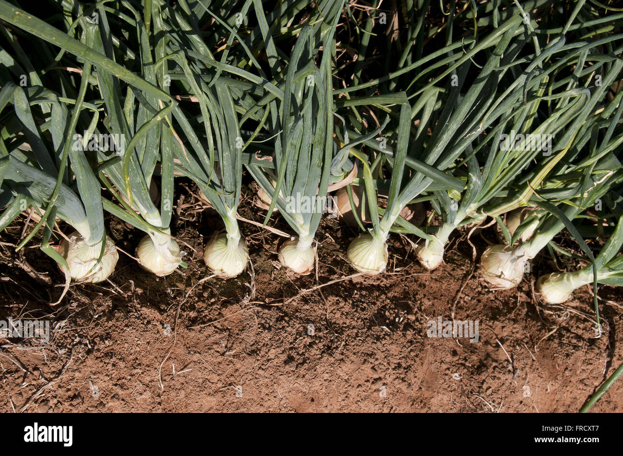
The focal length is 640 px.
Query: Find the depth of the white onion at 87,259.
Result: I'd estimate 34.6 in.
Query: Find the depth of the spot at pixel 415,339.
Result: I'd estimate 37.8 in.
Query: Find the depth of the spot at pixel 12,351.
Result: I'd estimate 33.1 in.
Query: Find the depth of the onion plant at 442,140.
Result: I'd estimate 34.0 in.
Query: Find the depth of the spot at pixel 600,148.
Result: I'd estimate 34.1 in.
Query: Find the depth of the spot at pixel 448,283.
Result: I'd estimate 40.1 in.
